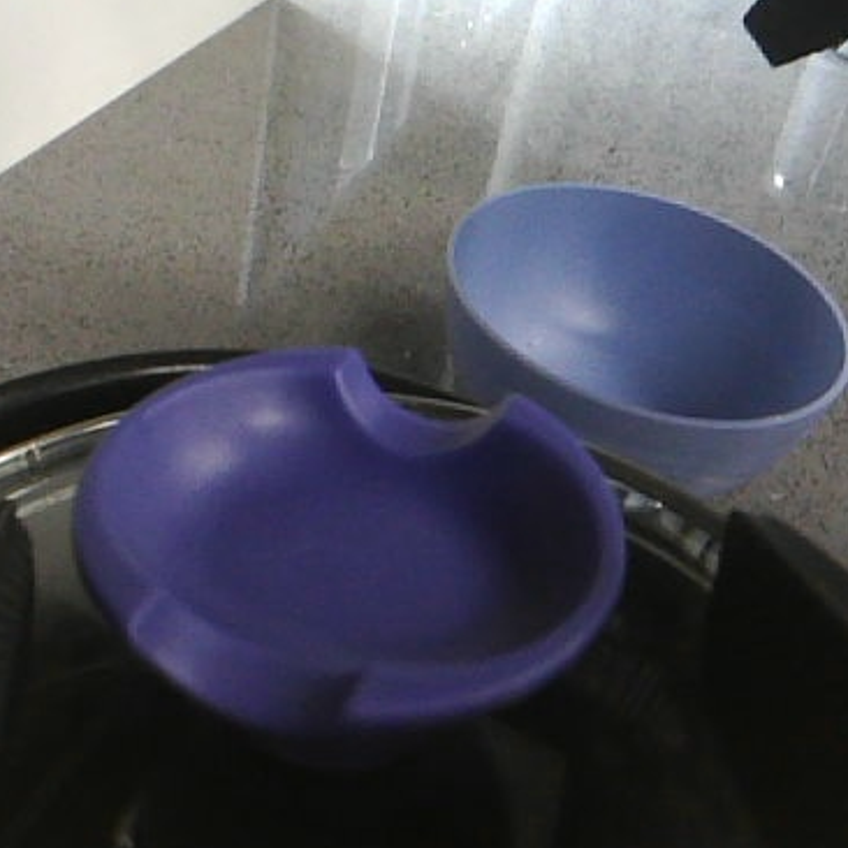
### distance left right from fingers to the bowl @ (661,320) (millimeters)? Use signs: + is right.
125

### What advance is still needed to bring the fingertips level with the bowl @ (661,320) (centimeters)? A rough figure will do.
35

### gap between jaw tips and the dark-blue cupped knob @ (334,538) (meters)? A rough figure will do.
0.02

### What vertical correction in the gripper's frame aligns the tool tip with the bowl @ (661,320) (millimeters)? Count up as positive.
-123

